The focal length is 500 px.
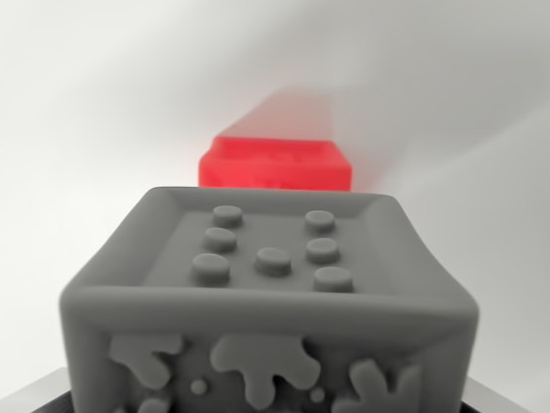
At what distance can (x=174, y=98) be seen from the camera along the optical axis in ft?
0.699

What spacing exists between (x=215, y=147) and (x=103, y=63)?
60 mm

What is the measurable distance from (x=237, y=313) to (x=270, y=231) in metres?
0.027

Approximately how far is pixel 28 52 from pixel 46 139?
36 millimetres

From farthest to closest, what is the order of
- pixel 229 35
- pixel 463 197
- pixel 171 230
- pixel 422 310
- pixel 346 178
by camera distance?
pixel 463 197 > pixel 229 35 > pixel 346 178 > pixel 171 230 > pixel 422 310

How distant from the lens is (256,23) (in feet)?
0.670

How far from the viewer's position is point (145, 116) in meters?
0.215

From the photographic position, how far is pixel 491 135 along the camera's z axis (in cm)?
21.8

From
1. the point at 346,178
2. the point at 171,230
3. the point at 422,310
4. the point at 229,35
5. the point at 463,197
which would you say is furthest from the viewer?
the point at 463,197

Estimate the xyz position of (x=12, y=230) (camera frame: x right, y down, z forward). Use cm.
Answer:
(-12.2, 1.1, 23.1)

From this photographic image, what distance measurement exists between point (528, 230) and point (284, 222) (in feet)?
0.577

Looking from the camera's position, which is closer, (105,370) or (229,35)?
(105,370)

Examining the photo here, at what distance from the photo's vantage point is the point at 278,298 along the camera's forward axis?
0.070 meters

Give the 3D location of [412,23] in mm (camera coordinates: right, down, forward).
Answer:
(56, -75, 204)

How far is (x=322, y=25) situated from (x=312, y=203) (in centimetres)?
12.4

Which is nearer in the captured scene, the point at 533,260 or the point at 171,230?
the point at 171,230

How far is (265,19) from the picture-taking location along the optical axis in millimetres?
204

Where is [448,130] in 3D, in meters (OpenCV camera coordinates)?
(0.075, -0.033, 0.217)

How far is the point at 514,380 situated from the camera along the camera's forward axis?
255 millimetres

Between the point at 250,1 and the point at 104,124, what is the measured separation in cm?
8.1

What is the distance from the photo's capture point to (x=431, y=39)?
0.676ft

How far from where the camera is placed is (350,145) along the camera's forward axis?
219 millimetres

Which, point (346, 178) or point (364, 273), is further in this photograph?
point (346, 178)
